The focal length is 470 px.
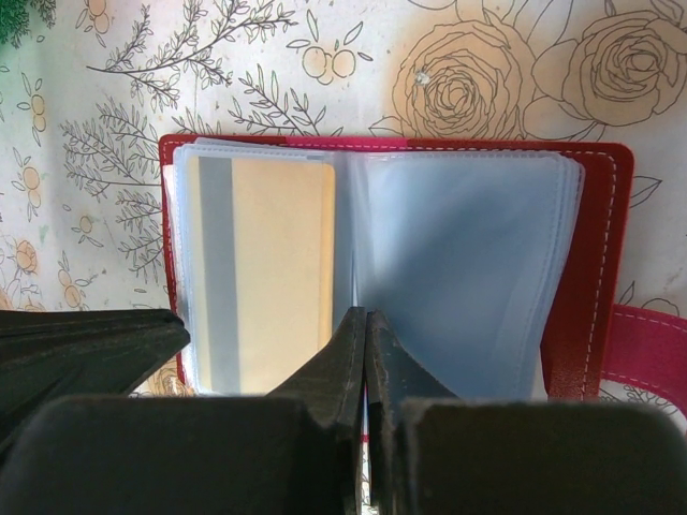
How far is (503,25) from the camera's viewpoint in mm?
119

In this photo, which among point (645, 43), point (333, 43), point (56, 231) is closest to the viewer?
point (645, 43)

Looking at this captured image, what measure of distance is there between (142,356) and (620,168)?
16.3 cm

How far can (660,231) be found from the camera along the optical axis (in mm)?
110

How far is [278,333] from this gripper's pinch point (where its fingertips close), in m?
0.031

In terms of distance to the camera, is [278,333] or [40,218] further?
[40,218]

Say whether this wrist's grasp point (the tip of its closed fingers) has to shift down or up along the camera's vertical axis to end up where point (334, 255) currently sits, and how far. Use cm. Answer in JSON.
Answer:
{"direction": "up", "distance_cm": 2.0}

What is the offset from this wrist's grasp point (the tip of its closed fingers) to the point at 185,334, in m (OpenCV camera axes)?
(-0.067, 0.009, 0.028)

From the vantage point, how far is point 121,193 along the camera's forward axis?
8.04 inches

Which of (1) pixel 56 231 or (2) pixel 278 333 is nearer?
(2) pixel 278 333

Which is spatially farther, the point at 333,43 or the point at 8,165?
the point at 8,165

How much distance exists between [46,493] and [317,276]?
11.6cm

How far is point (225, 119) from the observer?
0.554 ft

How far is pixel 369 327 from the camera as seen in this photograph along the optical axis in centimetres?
12.3

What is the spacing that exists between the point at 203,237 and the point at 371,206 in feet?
0.197

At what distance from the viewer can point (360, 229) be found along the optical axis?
141 mm

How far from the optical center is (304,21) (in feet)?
0.480

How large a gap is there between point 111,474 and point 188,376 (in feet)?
0.568

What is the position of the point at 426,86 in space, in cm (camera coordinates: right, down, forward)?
(2.4, -4.9, 13.1)

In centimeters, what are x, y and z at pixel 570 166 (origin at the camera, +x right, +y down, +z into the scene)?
(5.6, -2.2, 11.1)

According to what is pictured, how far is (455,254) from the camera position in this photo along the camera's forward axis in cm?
12.8

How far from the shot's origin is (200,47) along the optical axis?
168 mm

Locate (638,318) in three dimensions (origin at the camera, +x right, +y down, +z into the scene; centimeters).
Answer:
(7.6, 1.6, 11.4)

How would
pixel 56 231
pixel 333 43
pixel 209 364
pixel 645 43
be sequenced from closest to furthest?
pixel 645 43 → pixel 333 43 → pixel 209 364 → pixel 56 231

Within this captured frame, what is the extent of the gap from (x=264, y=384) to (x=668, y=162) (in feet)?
0.451

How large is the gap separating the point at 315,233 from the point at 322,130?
3.5cm

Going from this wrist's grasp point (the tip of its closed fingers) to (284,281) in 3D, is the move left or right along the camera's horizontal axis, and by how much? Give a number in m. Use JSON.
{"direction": "left", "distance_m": 0.026}
